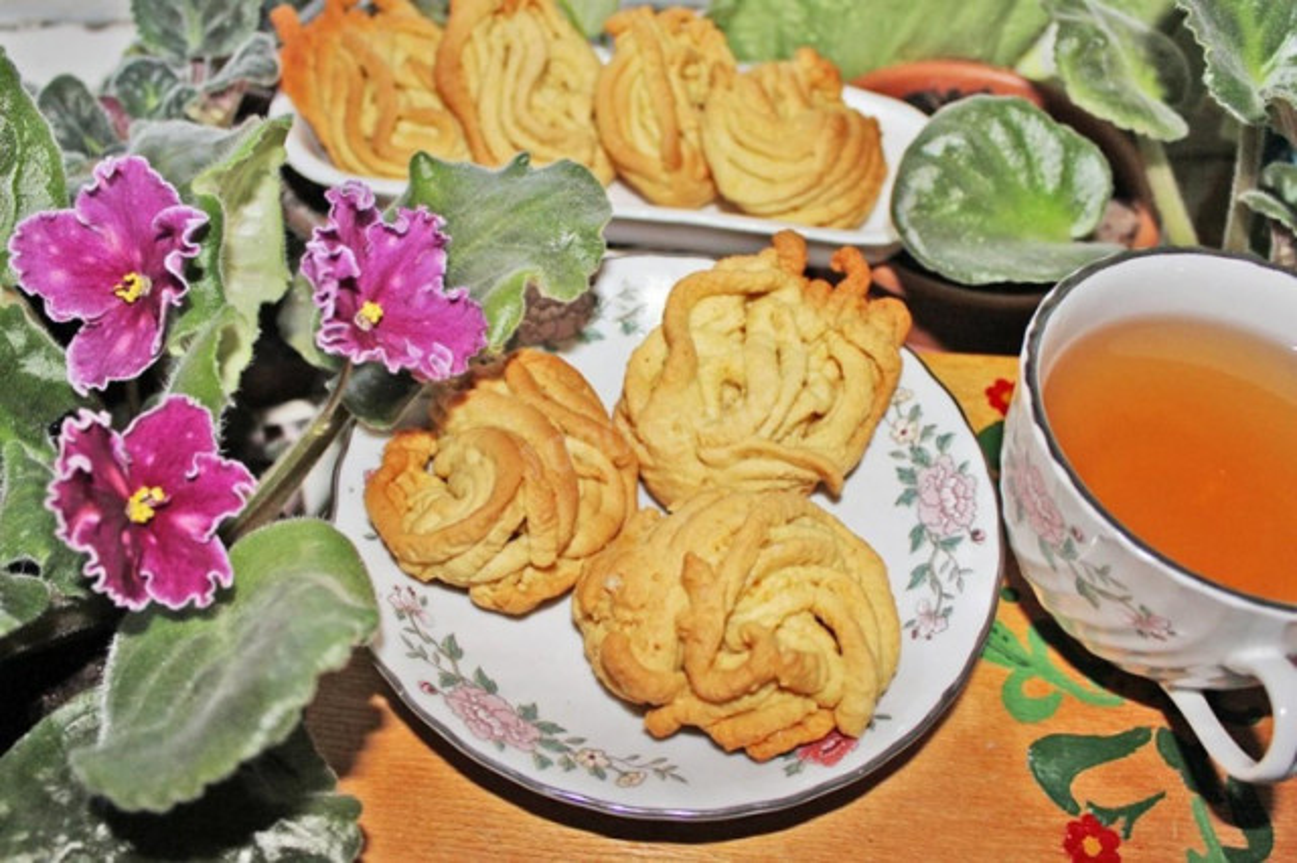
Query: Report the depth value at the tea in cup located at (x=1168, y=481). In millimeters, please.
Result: The camera is 498 mm from the tea in cup located at (x=1168, y=481).
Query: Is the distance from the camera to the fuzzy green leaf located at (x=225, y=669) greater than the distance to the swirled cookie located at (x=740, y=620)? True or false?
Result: false
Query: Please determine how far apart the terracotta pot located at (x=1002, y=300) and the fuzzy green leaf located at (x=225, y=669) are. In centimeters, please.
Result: Best guess: 28.9 cm.
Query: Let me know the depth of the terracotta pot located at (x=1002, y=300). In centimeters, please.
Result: Around 60.8 cm.
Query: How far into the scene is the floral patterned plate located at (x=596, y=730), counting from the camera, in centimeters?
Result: About 49.0 cm from the camera.
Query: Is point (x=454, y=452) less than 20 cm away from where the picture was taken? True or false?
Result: false
